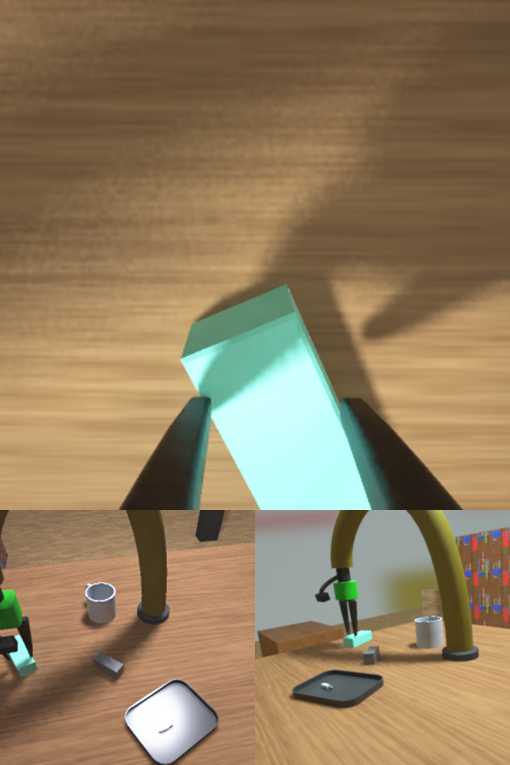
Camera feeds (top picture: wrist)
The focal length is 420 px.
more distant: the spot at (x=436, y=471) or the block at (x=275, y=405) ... the spot at (x=436, y=471)
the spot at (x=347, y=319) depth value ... 0.168m
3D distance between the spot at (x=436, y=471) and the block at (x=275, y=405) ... 0.096m
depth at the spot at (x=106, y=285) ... 0.163m
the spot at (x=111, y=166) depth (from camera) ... 0.152m
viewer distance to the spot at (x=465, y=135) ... 0.151m
